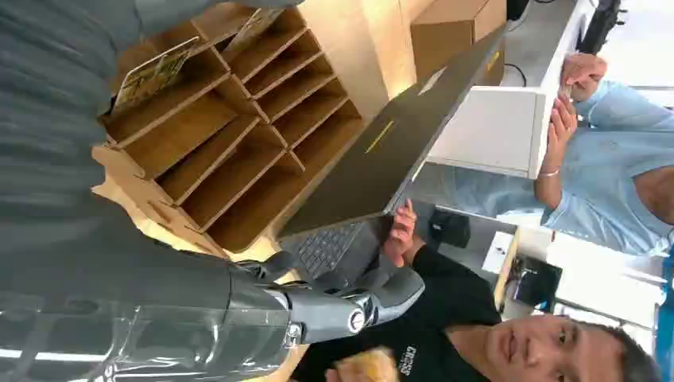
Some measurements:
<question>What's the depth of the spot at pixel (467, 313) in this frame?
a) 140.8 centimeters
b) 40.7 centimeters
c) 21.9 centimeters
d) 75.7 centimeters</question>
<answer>d)</answer>
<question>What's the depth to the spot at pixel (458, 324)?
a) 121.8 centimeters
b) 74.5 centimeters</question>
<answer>b)</answer>
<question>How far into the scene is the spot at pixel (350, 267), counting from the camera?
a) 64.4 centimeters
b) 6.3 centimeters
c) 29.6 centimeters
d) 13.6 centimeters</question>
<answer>a)</answer>
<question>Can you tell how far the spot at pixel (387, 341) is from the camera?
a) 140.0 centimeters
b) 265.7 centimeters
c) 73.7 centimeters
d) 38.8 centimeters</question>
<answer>c)</answer>
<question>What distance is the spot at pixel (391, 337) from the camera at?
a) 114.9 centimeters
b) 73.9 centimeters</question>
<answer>b)</answer>
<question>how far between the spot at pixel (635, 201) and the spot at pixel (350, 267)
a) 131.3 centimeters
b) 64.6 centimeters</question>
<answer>b)</answer>
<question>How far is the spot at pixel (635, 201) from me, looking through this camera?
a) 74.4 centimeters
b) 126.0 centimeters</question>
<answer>a)</answer>
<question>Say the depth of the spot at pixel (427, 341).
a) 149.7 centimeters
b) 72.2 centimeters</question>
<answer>b)</answer>
